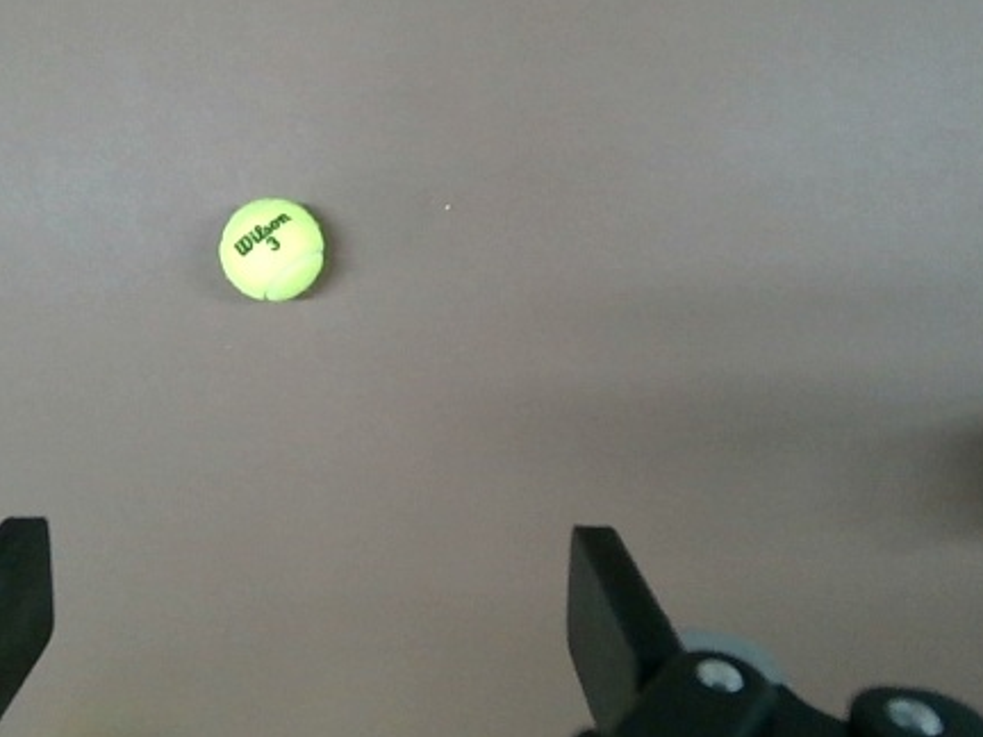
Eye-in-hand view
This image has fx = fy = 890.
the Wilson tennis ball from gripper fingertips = 40.8 centimetres
